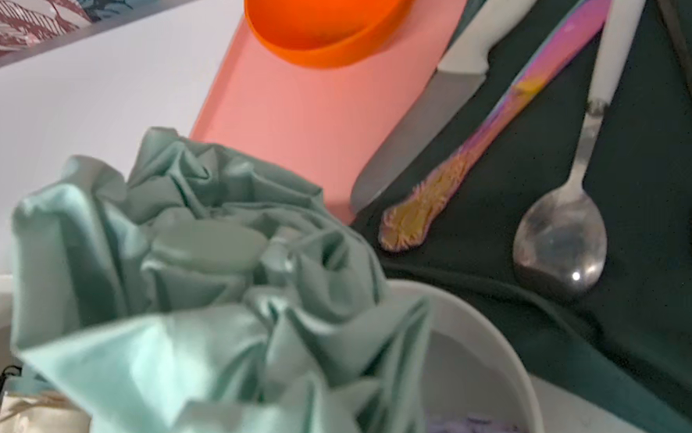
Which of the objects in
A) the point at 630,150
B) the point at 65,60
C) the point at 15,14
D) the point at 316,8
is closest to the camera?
the point at 630,150

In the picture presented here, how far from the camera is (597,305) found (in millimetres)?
250

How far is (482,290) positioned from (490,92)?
4.31 inches

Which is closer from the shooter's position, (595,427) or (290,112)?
(595,427)

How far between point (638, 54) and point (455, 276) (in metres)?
0.141

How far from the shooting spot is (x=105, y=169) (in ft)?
0.308

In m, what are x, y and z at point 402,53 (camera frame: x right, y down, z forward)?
(0.034, -0.098, 0.343)

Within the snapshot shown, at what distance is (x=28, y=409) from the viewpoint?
0.723ft

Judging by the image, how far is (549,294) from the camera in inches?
10.26

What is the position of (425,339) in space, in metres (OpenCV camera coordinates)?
(0.011, 0.017, 0.080)

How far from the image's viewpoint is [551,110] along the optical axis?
294 millimetres

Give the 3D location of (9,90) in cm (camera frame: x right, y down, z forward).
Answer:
(-34.0, -11.9, 48.2)

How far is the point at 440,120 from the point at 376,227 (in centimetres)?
6.8

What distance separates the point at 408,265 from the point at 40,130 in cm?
36.1

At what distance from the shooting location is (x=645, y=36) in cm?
29.0

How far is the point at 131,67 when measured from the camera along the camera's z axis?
434 millimetres

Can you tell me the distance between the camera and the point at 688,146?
0.267 metres

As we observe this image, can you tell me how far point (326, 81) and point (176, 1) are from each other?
8.52 inches

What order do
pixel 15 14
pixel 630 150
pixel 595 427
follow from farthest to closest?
pixel 15 14, pixel 630 150, pixel 595 427

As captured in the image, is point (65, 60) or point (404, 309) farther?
point (65, 60)

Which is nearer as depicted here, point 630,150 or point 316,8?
point 630,150

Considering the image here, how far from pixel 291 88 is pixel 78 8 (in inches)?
11.76

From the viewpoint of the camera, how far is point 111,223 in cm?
8.6
